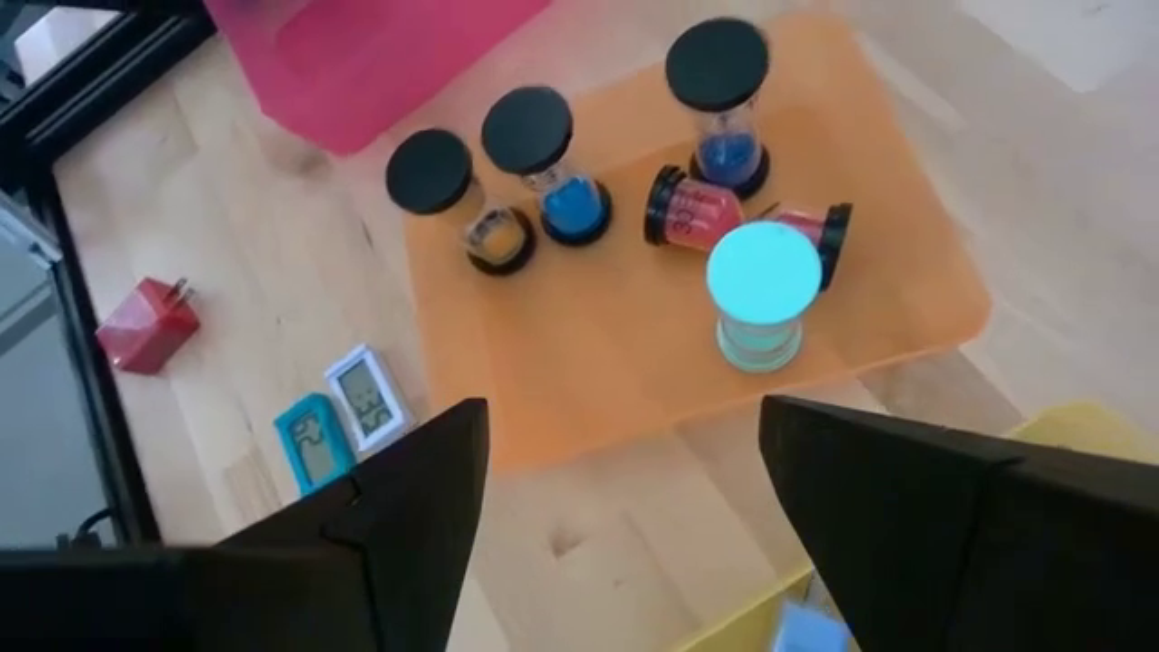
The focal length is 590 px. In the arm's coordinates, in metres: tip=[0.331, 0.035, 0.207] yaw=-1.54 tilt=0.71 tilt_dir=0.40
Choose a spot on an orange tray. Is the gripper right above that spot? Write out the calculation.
Orange tray: pixel (573, 341)
Where the gripper would land: (722, 472)
Error right in the image ~ -0.083 m
Error up in the image ~ 0.078 m
Image right, in the arm's axes = (cos(yaw), sin(yaw)) = (cos(-1.54), sin(-1.54)) = (0.031, -1.000)
Image up, in the arm's axes = (-sin(yaw), cos(yaw)) = (1.000, 0.031)
Move = error right * image right + error up * image up = -0.083 * (0.031, -1.000) + 0.078 * (1.000, 0.031) = (0.075, 0.085) m
New position = tip + move = (0.331, 0.035) + (0.075, 0.085) = (0.406, 0.120) m
Distance to move = sqrt(0.075**2 + 0.085**2) = 0.113 m
Lined up (within 0.02 m)? 0.113 >= 0.02, so no
